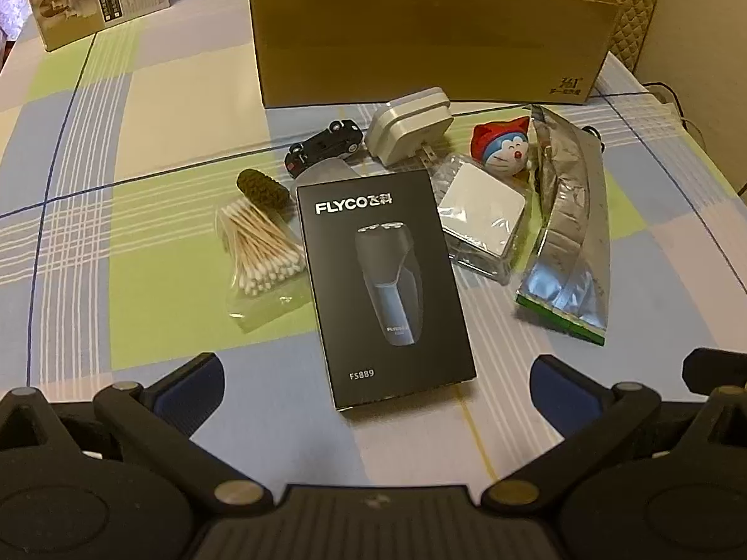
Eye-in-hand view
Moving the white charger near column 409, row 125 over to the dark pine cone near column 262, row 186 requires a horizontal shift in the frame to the left.
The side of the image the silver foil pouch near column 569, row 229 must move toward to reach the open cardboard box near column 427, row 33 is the left.
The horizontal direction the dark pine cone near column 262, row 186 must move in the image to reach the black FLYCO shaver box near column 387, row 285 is right.
